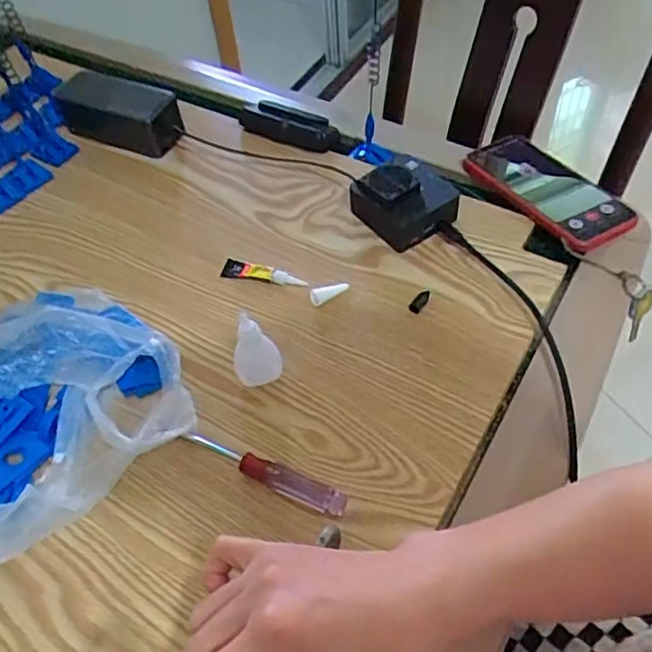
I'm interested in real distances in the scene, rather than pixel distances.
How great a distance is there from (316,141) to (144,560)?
436mm

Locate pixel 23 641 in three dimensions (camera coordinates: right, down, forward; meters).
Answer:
(-0.189, 0.197, 0.390)

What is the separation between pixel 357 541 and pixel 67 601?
19.1 centimetres

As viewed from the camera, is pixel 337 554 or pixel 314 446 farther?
pixel 314 446

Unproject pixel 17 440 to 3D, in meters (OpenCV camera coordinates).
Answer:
(-0.230, 0.085, 0.465)

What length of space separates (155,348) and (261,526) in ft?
0.528

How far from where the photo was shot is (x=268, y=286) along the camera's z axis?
0.547 m

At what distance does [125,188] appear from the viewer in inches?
25.20

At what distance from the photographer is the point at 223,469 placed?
1.469ft

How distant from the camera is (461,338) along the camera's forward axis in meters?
0.507

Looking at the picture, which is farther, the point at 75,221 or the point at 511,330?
the point at 75,221

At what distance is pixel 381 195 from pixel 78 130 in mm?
358

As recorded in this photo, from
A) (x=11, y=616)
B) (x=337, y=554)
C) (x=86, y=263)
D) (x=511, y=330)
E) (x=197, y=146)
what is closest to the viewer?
(x=337, y=554)

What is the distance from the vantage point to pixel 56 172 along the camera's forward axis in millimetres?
668

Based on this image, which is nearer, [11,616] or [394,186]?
[11,616]

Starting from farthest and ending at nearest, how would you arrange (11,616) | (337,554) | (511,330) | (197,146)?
(197,146) > (511,330) > (11,616) > (337,554)

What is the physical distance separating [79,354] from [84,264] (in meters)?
0.133

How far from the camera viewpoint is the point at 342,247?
576 millimetres

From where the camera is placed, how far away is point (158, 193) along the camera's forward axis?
2.067 feet

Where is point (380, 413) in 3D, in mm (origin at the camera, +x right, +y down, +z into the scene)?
(41, 66, 471)

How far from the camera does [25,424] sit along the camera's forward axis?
474 millimetres

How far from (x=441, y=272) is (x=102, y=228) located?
0.328 metres

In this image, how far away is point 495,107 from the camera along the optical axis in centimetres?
143.0
